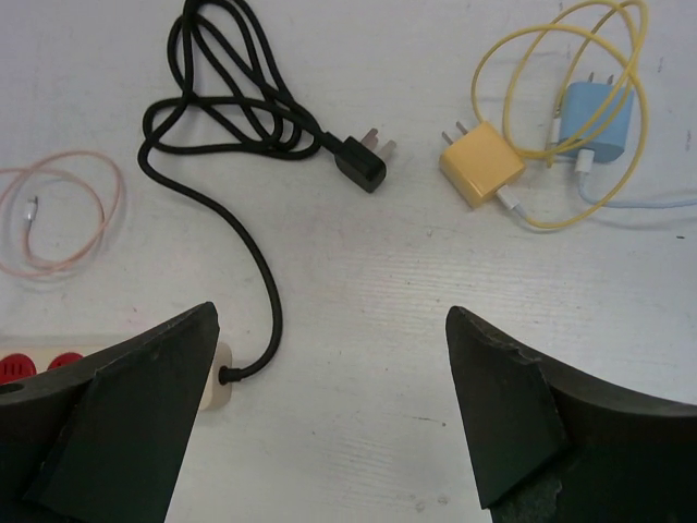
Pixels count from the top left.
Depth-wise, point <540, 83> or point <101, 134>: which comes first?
Should be point <540, 83>.

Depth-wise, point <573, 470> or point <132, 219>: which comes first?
Should be point <573, 470>.

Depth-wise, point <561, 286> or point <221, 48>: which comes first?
Should be point <561, 286>.

